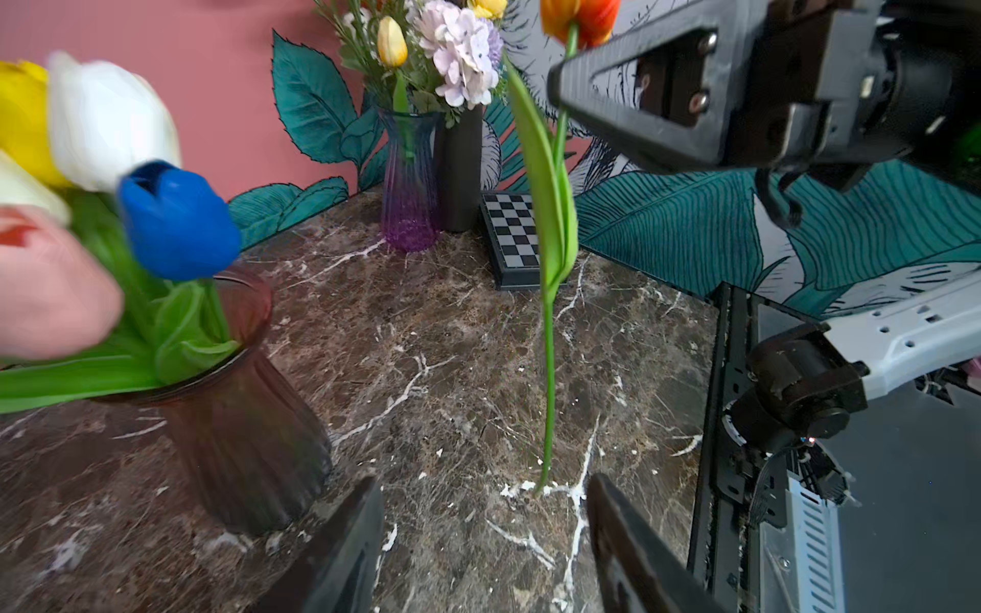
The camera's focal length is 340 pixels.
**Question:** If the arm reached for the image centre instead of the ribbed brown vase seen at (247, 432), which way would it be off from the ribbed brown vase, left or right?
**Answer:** Right.

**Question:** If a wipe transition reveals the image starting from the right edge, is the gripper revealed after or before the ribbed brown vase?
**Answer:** Before.

